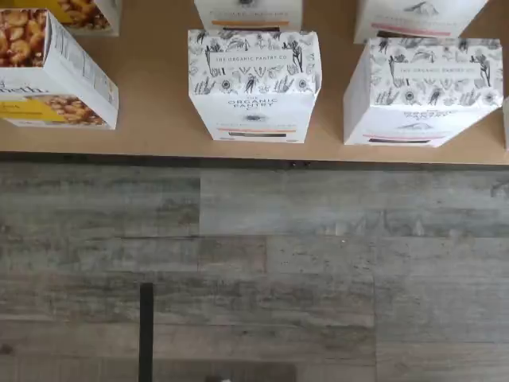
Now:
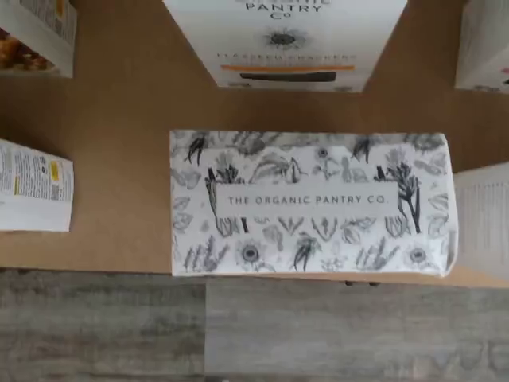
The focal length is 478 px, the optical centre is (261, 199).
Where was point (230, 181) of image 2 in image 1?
[216, 50]
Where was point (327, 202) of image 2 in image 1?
[261, 59]
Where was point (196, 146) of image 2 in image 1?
[200, 36]
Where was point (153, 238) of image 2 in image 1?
[168, 134]
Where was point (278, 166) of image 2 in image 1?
[239, 43]
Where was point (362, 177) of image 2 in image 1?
[276, 47]
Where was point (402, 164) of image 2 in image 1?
[294, 41]
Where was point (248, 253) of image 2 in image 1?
[225, 84]
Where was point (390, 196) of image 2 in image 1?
[289, 55]
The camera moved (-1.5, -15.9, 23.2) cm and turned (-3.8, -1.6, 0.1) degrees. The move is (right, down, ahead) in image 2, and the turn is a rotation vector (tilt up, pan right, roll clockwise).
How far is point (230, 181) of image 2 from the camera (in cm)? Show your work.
In image 1: (216, 50)
Lens distortion: small
Corrected for the turn = (216, 50) rotated by (3.8, 1.6, -0.1) degrees = (228, 15)
Disparity in y = 15 - 181 = -166 px
Pixels from centre = 15 - 199 = -184 px
Depth = (focal length * move down - pixels from centre * move ahead) / disparity = (478 * (-15.9) - (-184) * 23.2) / (-166) = (-7600.2 - (-4268.8)) / (-166) = -3331.4 / (-166) = 20.1 cm
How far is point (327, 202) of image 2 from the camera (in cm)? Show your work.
In image 1: (261, 59)
Lens distortion: small
Corrected for the turn = (261, 59) rotated by (3.8, 1.6, -0.1) degrees = (274, 24)
Disparity in y = 24 - 202 = -178 px
Pixels from centre = 24 - 199 = -175 px
Depth = (focal length * move down - pixels from centre * move ahead) / disparity = (478 * (-15.9) - (-175) * 23.2) / (-178) = (-7600.2 - (-4060)) / (-178) = -3540.2 / (-178) = 19.9 cm
